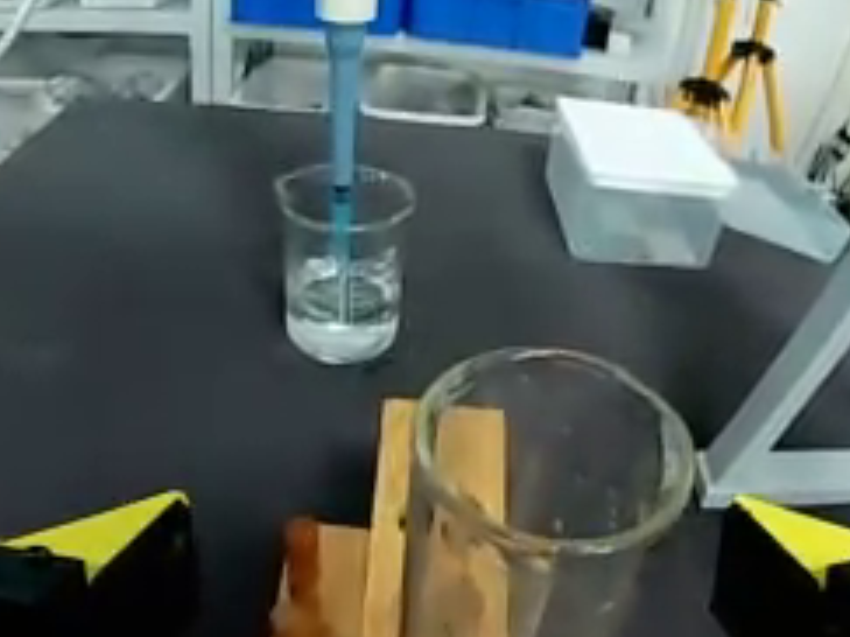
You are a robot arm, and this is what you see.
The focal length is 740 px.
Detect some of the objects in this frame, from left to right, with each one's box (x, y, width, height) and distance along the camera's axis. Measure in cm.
- glass beaker: [276, 164, 137, 200], 32.7 cm
- white storage box: [546, 98, 192, 168], 44.6 cm

